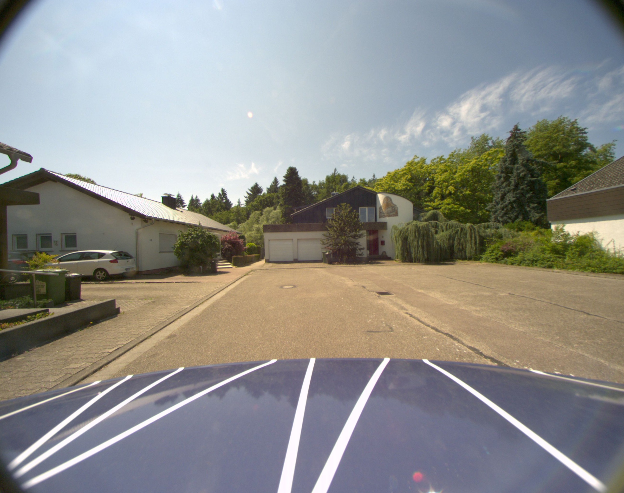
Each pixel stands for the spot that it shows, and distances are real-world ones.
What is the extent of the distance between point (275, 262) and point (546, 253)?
744 inches

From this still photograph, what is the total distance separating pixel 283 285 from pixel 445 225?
53.5ft

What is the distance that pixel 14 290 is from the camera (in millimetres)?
6507

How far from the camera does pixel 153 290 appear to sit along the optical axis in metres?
9.43

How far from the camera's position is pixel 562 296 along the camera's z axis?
21.5 feet

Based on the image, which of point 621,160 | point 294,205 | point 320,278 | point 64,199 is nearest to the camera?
point 320,278

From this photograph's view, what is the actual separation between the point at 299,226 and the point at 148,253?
38.0 ft

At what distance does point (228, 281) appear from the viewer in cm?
1135

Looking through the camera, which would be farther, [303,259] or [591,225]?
[303,259]

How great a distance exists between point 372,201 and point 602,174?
1495 cm

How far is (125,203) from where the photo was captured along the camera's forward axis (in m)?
14.4

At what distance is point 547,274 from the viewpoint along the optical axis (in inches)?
416

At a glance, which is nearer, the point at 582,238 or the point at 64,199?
the point at 582,238

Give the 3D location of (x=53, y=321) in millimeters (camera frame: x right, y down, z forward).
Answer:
(-5178, 1437, 4373)

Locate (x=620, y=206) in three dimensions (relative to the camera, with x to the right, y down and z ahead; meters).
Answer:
(15.62, -2.18, 11.15)

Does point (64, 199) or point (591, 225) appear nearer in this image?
point (591, 225)

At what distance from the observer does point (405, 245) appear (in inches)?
680

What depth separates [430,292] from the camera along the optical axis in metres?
7.74

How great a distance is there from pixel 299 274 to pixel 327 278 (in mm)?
2587

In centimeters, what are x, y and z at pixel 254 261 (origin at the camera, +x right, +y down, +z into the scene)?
(-725, 150, 2685)

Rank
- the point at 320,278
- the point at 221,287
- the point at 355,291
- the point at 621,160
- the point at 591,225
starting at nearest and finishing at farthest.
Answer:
the point at 355,291
the point at 221,287
the point at 320,278
the point at 591,225
the point at 621,160

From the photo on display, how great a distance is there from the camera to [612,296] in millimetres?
6372

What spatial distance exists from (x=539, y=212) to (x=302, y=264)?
30.4m
